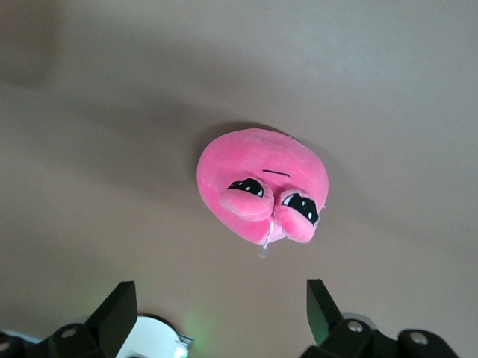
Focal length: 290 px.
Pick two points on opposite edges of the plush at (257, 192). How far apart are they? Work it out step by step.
Real size ~ 15.0 cm
Endpoints: (242, 237), (278, 133)
Size in the image = sqrt((278 - 242)**2 + (237 - 133)**2) = 110 px
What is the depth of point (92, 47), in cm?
43.0
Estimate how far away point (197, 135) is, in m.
0.469
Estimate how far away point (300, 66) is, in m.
0.411
